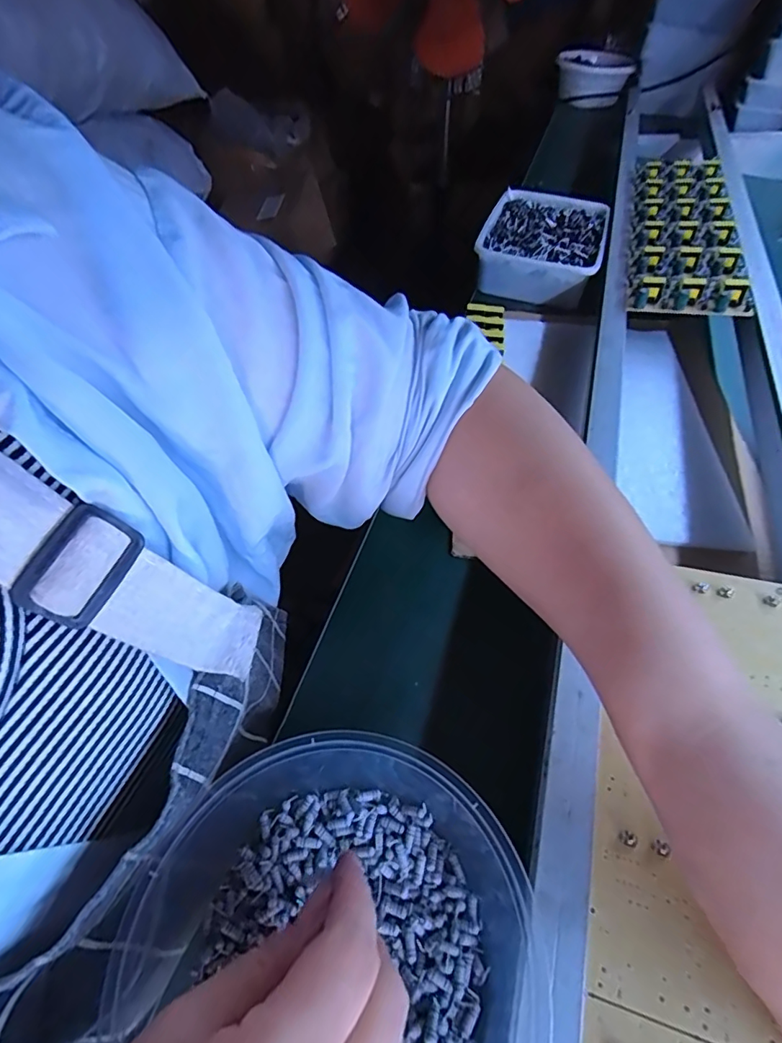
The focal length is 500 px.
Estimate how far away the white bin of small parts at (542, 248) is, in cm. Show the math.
Opposite edges: (474, 247), (605, 247)
Real size ~ 16.4 cm
Apparent size = 605 - 474 = 131 px
Distance from the camera = focal length * real size / apparent size = 500 * 16.4 / 131 = 62.6 cm
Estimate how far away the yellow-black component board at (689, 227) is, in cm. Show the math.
Opposite edges: (689, 158), (689, 315)
Real size ~ 18.2 cm
Apparent size = 315 - 158 = 157 px
Distance from the camera = focal length * real size / apparent size = 500 * 18.2 / 157 = 58.0 cm
